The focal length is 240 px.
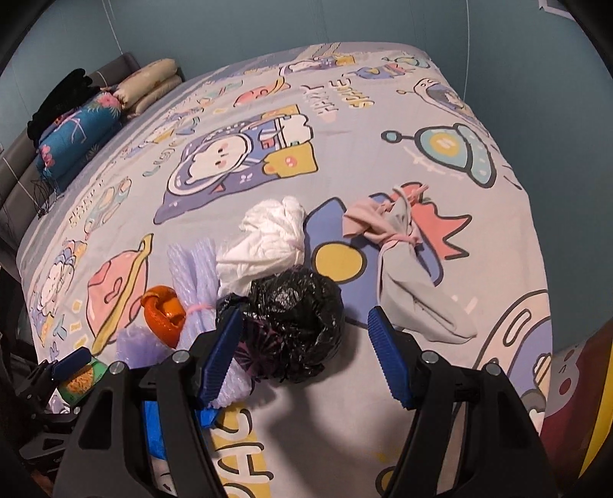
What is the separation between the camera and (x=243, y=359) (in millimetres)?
126

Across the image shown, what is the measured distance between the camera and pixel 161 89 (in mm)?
1167

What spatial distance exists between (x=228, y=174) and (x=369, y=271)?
9.42 inches

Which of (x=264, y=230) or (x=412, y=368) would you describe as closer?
(x=412, y=368)

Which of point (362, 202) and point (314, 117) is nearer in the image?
point (362, 202)

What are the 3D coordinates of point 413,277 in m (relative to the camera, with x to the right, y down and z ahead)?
(0.074, 0.020, 0.150)

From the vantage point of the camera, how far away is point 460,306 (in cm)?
13.5

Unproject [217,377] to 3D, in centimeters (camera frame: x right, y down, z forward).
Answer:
(-3.4, 4.9, 7.6)

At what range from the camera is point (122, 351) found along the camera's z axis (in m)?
0.125

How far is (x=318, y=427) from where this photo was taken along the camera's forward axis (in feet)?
0.406

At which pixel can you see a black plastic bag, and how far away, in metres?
(295, 310), 0.123 metres

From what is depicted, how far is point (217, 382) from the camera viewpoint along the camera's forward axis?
7.4cm

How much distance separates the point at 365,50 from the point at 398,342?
42.24 inches

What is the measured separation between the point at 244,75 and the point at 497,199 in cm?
97.3

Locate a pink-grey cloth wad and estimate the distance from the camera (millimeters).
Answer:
[402,249], 164 millimeters

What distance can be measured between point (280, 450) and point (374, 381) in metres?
0.082

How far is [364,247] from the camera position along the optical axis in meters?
0.203

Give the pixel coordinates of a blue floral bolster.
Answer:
(77, 134)

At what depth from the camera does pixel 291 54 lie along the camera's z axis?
36.42 inches

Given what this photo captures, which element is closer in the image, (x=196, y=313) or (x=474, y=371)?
(x=474, y=371)
